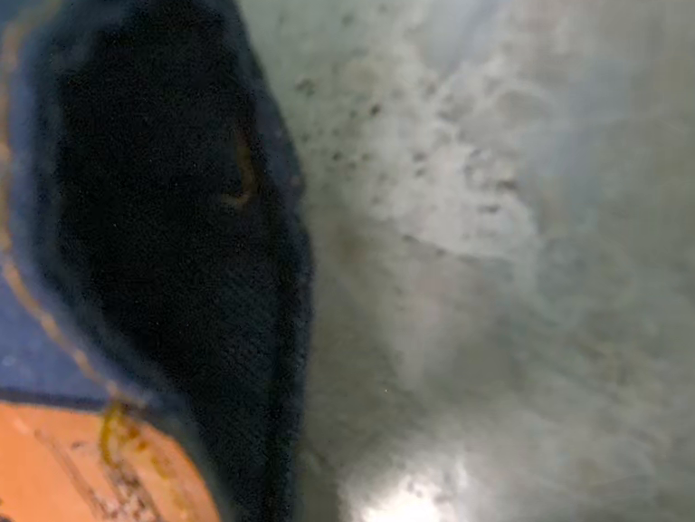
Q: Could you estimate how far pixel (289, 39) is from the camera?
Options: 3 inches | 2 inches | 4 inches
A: 3 inches
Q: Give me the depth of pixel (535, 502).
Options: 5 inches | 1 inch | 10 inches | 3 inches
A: 3 inches
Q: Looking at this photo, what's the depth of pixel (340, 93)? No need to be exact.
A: 3 inches.
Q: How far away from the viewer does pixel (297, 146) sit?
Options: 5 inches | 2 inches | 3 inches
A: 3 inches
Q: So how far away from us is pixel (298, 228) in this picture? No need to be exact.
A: 3 inches.
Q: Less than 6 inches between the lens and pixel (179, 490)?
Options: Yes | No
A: Yes
